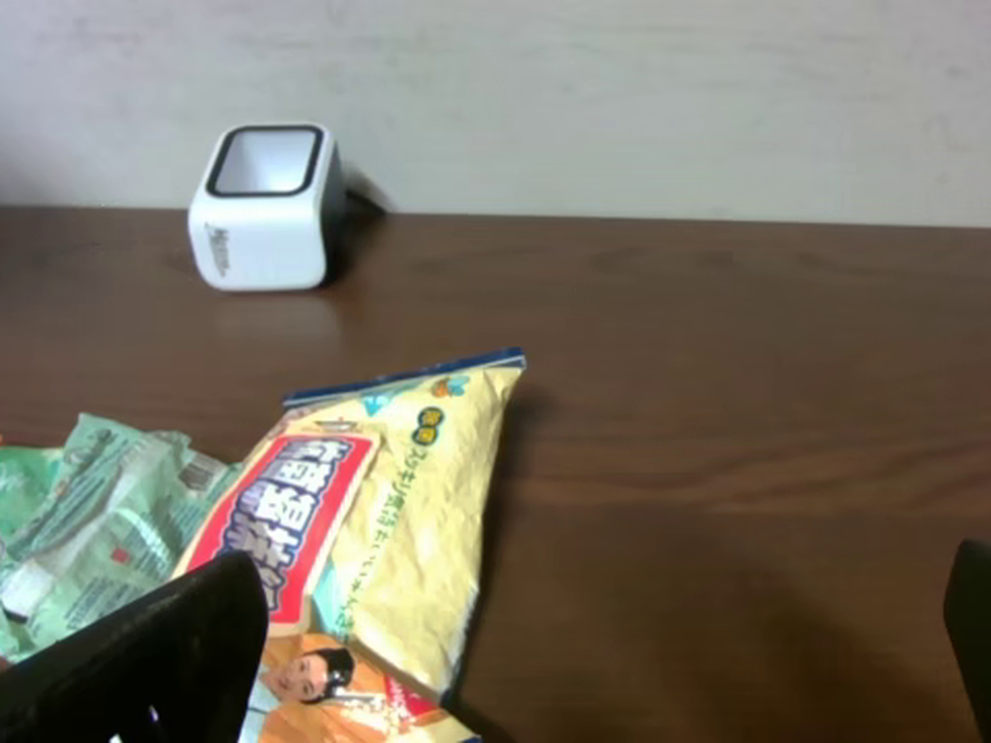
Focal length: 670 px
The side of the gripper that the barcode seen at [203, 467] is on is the left.
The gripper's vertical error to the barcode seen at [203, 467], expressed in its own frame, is 9.3 cm down.
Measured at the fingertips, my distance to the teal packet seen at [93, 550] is 23.2 cm.
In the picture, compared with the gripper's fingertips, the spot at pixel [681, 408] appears higher.
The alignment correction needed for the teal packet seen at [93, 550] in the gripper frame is 18.1 cm left and 8.7 cm down.
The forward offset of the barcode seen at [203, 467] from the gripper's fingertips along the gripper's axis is 17.9 cm.
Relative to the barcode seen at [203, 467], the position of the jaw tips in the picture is lower.
